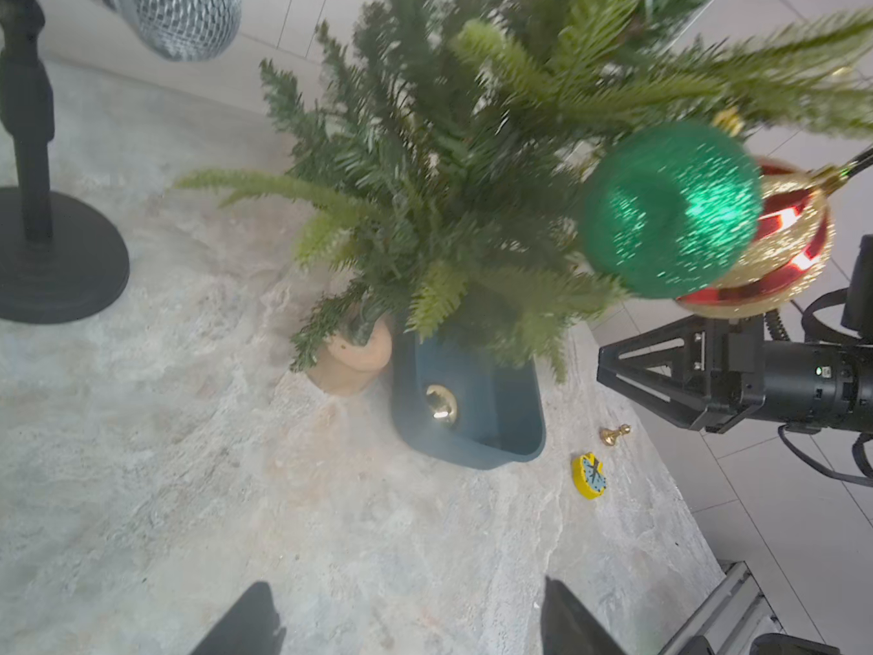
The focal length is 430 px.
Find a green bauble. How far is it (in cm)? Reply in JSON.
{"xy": [671, 194], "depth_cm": 13.5}
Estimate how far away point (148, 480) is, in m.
0.298
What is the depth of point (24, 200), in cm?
28.9
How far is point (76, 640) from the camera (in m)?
0.242
